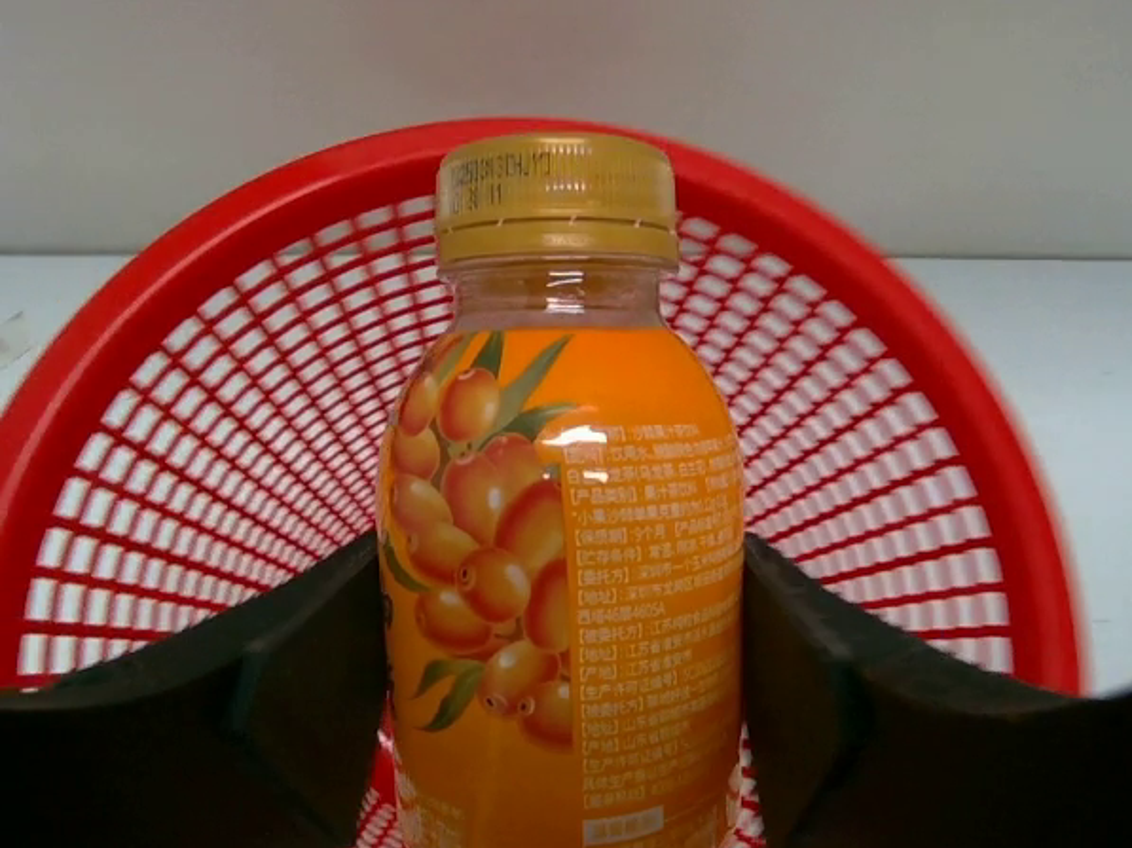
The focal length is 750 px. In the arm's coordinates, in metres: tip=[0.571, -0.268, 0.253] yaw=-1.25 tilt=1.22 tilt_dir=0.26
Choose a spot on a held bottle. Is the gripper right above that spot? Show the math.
Held bottle: pixel (569, 437)
Where the gripper would land: (565, 546)
Gap right in the picture ≈ -0.008 m
Gap up in the picture ≈ 0.003 m
Picture right, in the arm's axes = (cos(yaw), sin(yaw)) = (cos(-1.25), sin(-1.25)) = (0.315, -0.949)
Picture up, in the arm's axes = (-sin(yaw), cos(yaw)) = (0.949, 0.315)
Move = gap right × picture right + gap up × picture up = -0.008 × (0.315, -0.949) + 0.003 × (0.949, 0.315) = (0.000, 0.009) m
Target = tip + move = (0.571, -0.268) + (0.000, 0.009) = (0.571, -0.259) m
Distance to move = √(0.000² + 0.009²) = 0.009 m
Lined up (within 0.02 m)? 0.009 < 0.02, so yes
